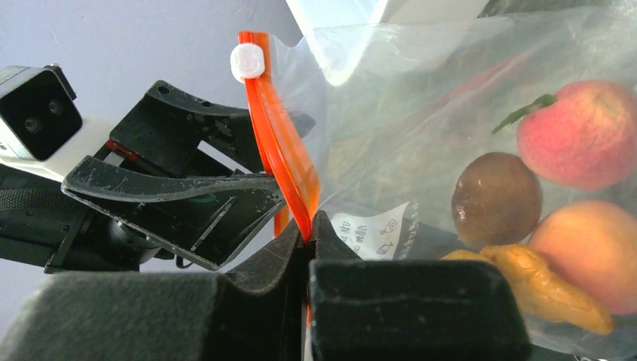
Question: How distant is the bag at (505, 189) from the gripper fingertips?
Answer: about 17.2 cm

